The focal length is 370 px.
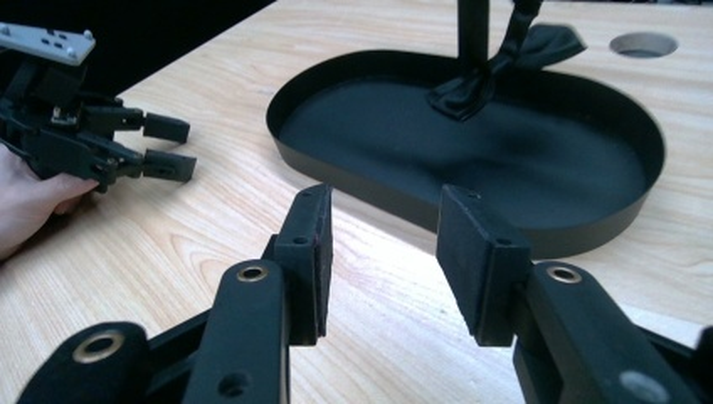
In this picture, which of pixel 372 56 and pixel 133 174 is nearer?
pixel 133 174

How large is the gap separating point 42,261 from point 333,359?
0.267 m

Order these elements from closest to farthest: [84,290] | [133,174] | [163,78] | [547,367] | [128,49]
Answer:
[547,367] → [84,290] → [133,174] → [163,78] → [128,49]

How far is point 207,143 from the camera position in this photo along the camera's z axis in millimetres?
367

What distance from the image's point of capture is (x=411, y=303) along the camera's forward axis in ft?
0.672

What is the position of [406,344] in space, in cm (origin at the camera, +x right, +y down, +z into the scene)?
(2.6, 7.4, 19.0)

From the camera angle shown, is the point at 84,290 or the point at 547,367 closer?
the point at 547,367

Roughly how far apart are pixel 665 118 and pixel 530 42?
0.121 metres

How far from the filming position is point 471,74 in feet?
0.803

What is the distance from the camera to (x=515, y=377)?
169mm

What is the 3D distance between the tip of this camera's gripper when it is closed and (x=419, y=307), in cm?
10.7

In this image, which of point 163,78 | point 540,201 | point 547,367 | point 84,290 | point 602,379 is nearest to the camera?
point 602,379

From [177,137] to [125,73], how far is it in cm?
60.6

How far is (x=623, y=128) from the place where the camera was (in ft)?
0.803

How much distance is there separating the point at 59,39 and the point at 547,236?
350mm

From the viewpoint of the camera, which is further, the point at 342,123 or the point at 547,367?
the point at 342,123

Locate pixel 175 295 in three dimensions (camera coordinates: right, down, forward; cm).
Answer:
(-12.1, 6.3, 24.4)

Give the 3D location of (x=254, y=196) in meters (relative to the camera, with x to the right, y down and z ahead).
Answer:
(-0.082, -0.005, 0.296)

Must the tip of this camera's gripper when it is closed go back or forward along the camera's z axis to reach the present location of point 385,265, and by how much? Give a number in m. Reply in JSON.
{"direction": "forward", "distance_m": 0.113}

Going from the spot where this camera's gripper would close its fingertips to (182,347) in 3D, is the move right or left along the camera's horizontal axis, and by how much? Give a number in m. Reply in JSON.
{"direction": "left", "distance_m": 0.039}

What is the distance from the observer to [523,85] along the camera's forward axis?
0.288 meters

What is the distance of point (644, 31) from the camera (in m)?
0.339

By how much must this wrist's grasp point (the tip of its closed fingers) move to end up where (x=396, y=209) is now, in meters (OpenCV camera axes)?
(0.018, -0.001, 0.131)

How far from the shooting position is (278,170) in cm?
31.2

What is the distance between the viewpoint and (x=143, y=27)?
81.0 cm

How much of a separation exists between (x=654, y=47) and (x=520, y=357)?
1.313 feet

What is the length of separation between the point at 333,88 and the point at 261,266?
0.337 m
